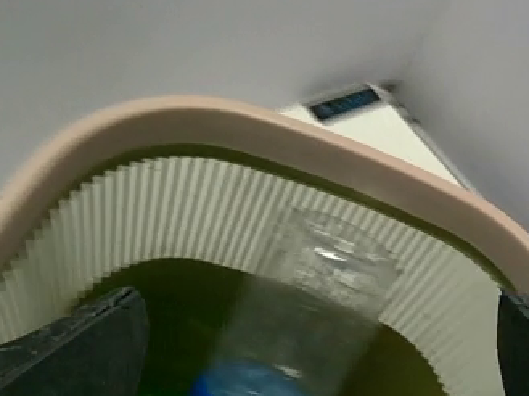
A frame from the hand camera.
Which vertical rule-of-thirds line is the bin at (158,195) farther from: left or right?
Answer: right
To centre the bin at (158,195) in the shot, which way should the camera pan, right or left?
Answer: left
